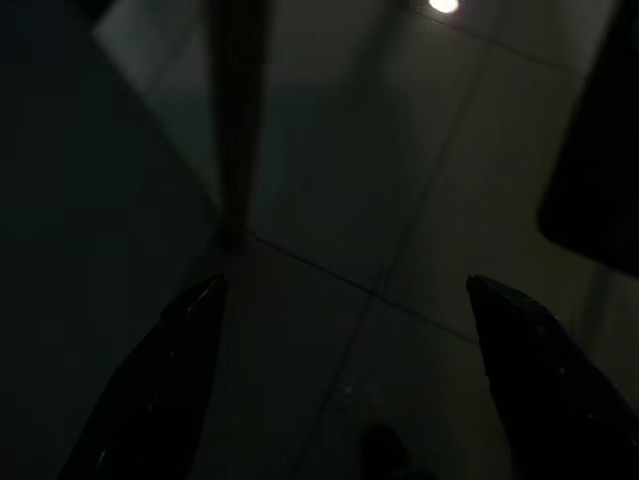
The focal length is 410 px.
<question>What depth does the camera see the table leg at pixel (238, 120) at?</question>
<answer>38.7 centimetres.</answer>
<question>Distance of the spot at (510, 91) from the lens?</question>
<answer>82.3 centimetres.</answer>
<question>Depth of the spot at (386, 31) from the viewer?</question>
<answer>86.0 centimetres.</answer>
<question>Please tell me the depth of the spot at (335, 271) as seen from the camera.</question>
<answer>73.0 centimetres.</answer>
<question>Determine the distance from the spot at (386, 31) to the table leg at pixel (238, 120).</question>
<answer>61.5 centimetres.</answer>
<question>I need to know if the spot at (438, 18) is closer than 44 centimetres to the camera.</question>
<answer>No.</answer>
